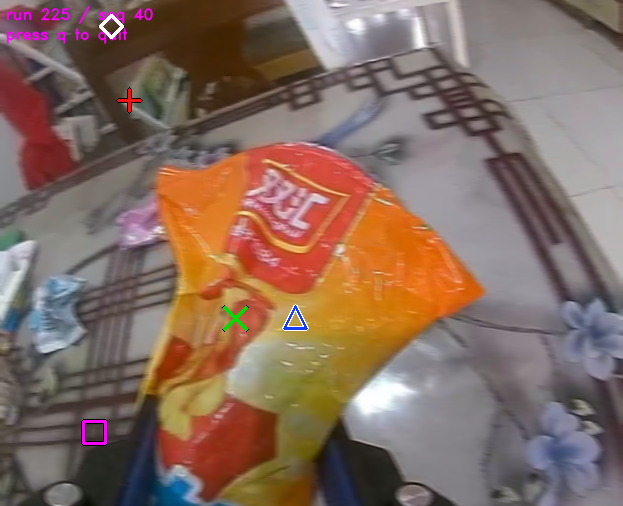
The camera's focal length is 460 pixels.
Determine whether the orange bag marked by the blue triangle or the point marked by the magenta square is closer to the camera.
The orange bag marked by the blue triangle.
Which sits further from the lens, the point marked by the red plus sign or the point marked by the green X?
The point marked by the red plus sign.
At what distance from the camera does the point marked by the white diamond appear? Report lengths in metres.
0.58 m.
